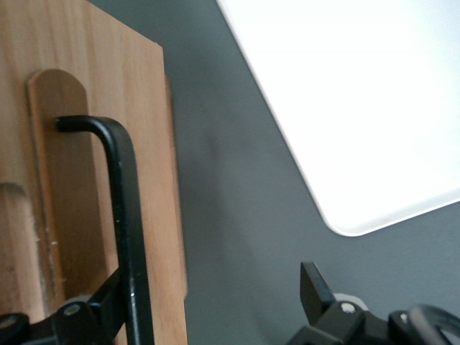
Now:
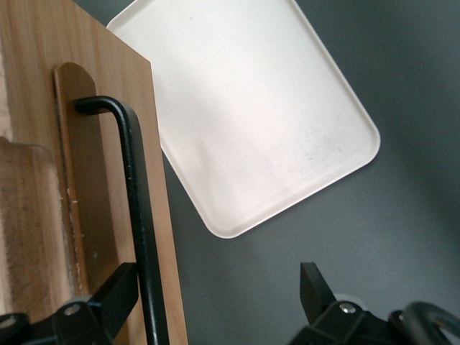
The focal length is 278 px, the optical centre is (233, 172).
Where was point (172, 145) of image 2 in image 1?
[292, 125]
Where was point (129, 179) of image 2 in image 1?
moved
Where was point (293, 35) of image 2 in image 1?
out of view
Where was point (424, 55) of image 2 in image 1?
out of view
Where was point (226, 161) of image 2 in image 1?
[359, 148]
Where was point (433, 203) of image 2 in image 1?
out of view
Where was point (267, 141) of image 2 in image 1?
[416, 129]
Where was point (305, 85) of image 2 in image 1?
out of view
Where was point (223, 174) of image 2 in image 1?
[354, 163]
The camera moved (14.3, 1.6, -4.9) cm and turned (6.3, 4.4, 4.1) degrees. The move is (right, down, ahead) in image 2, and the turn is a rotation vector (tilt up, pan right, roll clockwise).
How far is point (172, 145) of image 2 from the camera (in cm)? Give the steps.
Match in image 1: (292, 125)
Lens distortion: small
With the camera's turn undone = (292, 125) rotated by (-6.3, -4.4, -4.1) degrees = (267, 153)
Shift in x = 267 - 172 = 95 px
Pixels from centre = 267 - 233 = 34 px
Depth = (focal length · move right - pixels from centre · move ahead) / shift = (278 · 14.3 - 34 · (-4.9)) / 95 = (3975.4 - (-166.6)) / 95 = 4142 / 95 = 43.6 cm
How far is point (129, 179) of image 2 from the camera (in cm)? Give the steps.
Match in image 1: it moved, so can't triangulate
Estimated depth ≈ 14.4 cm
